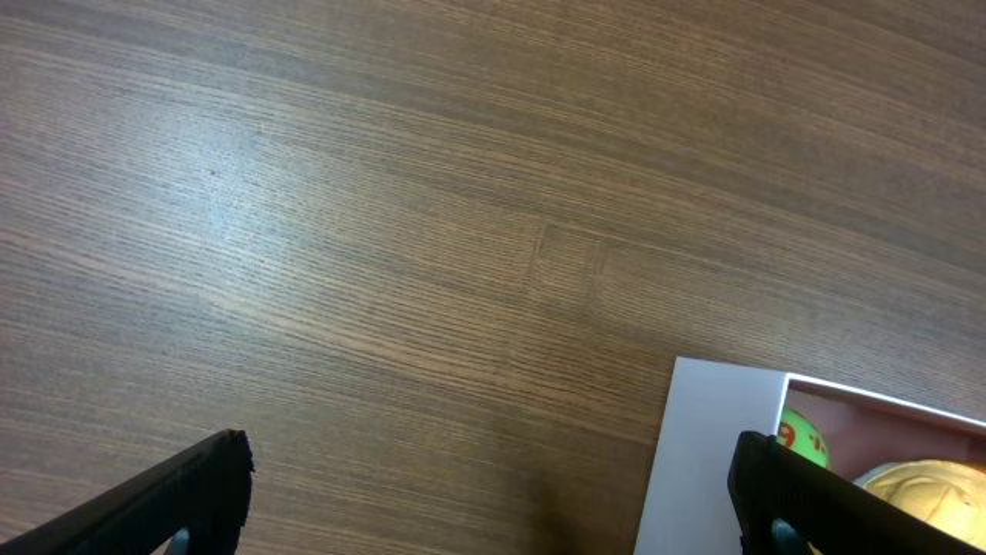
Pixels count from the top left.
To reach the green ball at (798, 437), the hand has to go right.
The along-axis distance from the fingertips to the green ball at (798, 437) works out to 97 mm.
